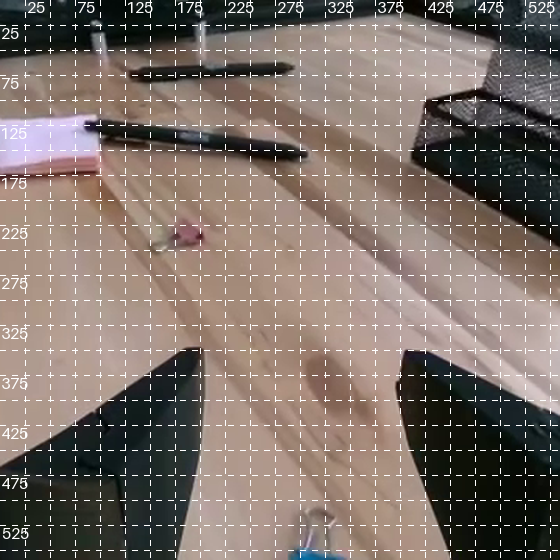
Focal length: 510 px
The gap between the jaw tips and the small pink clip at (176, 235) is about 153 mm.
